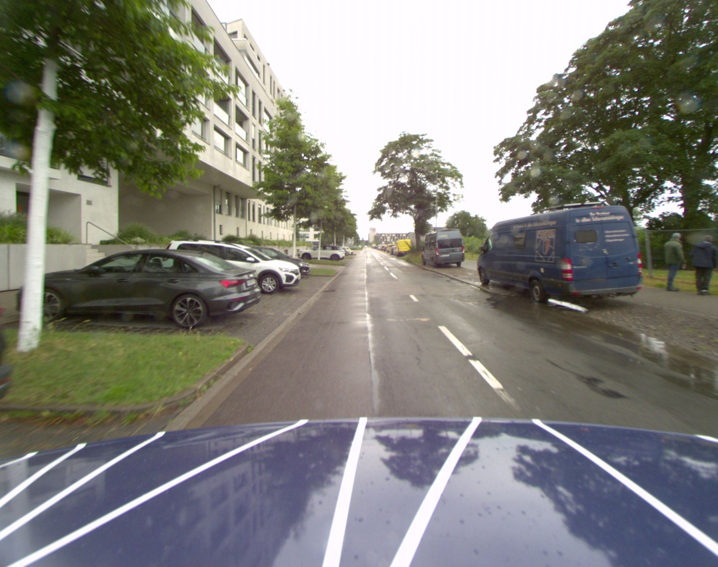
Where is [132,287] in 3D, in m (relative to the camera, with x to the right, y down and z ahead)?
(-4.06, 0.05, 6.15)

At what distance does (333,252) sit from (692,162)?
82.8ft

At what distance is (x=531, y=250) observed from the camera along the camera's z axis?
985cm

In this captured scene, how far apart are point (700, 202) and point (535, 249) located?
12853 millimetres

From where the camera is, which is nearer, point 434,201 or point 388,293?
point 388,293

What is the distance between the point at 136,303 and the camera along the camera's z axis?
6203 mm

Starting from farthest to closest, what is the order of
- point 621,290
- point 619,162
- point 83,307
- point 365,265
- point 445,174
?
point 445,174, point 365,265, point 619,162, point 621,290, point 83,307

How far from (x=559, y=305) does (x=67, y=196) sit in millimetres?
19776

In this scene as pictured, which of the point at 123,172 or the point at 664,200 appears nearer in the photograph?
the point at 123,172

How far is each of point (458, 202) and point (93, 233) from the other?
28.0m

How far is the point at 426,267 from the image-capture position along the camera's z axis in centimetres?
2723

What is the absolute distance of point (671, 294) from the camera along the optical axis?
1037 centimetres

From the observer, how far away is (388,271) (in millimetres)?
22523

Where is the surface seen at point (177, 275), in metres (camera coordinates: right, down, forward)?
(-3.40, -0.16, 6.37)

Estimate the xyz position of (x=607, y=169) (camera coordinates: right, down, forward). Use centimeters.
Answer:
(1306, -602, 1707)

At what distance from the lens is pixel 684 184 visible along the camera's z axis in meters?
15.7

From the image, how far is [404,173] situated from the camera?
3299 cm

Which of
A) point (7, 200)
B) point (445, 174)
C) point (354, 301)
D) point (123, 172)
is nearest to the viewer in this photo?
point (123, 172)

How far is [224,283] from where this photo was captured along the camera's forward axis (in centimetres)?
632

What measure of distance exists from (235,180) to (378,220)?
13894 millimetres

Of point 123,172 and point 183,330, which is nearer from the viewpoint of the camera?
point 123,172

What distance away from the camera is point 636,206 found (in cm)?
1769

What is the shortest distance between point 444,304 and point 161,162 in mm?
7785
